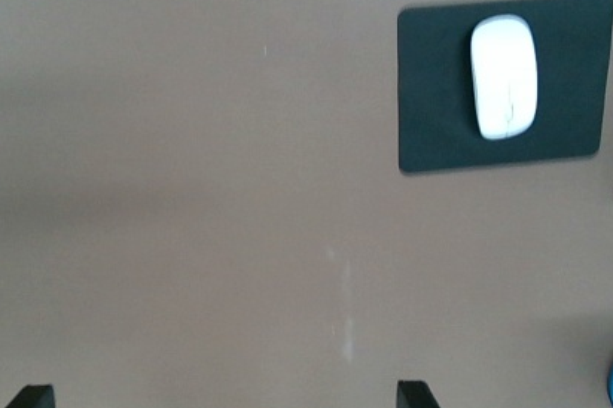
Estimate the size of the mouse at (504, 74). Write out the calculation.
True size ≈ 11.5 cm
Endpoints: (500, 15), (509, 137)
Size in the image = √((509 − 500)² + (137 − 15)²) = 122 px
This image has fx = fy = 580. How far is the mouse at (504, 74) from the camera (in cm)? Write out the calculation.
Distance from the camera = focal length × true size ÷ size in the image = 580 × 11.5 ÷ 122 = 54.7 cm
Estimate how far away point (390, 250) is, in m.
0.607
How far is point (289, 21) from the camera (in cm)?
52.3
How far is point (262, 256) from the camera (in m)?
0.598
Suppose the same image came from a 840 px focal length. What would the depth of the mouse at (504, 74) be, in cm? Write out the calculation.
Distance from the camera = focal length × true size ÷ size in the image = 840 × 11.5 ÷ 122 = 79.2 cm
